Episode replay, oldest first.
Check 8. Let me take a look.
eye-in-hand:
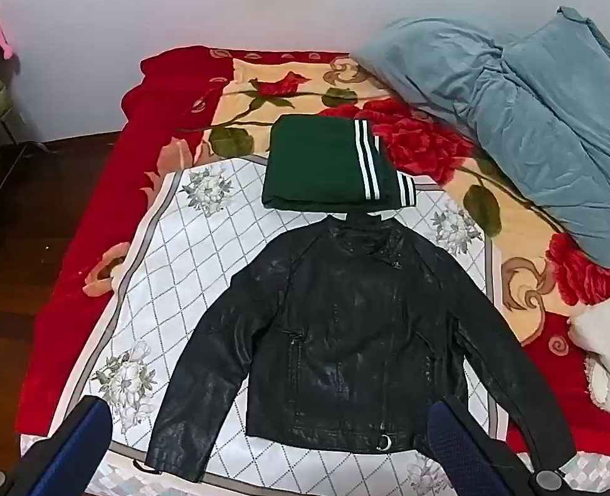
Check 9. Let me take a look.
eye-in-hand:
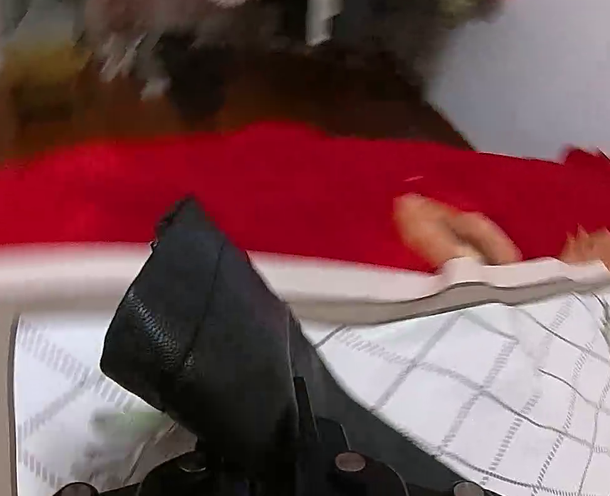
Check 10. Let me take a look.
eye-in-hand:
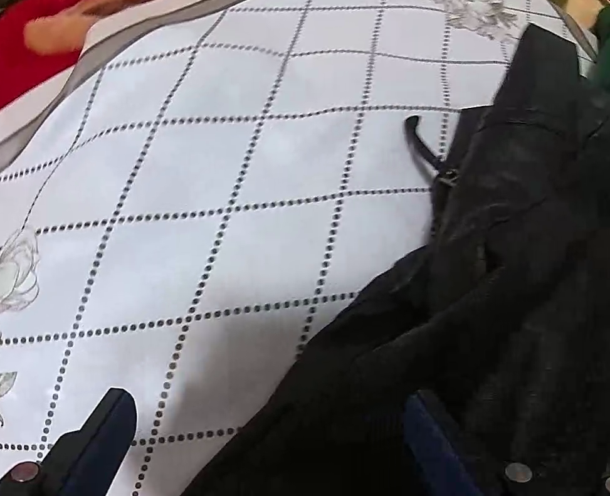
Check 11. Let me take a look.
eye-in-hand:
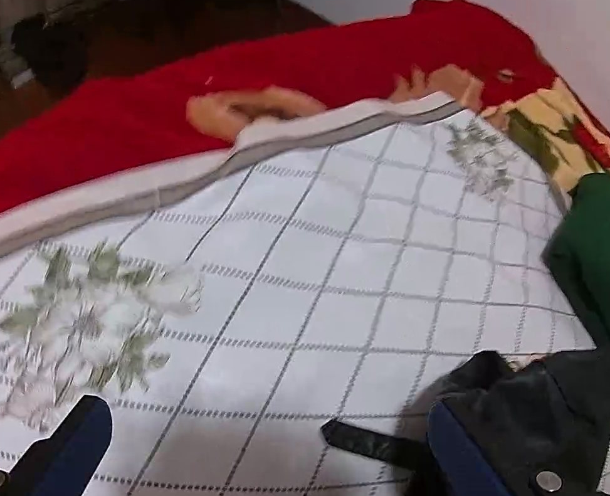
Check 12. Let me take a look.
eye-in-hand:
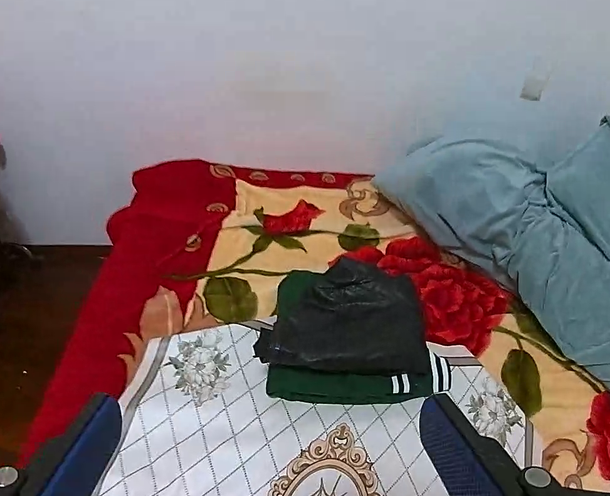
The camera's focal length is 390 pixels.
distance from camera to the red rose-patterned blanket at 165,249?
Around 99.1 cm.
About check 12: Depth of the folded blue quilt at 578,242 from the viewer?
Roughly 80.2 cm from the viewpoint.
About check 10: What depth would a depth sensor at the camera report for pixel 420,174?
Around 23.3 cm.
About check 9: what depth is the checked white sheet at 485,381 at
It's 27.0 cm away.
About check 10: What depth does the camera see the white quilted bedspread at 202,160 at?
It's about 21.2 cm away.
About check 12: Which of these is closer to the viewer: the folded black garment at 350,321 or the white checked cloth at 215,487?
The white checked cloth is in front.
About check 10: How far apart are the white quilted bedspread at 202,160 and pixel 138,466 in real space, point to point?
16.9 cm or so.
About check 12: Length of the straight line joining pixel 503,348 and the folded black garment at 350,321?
Around 41.7 cm, point to point.
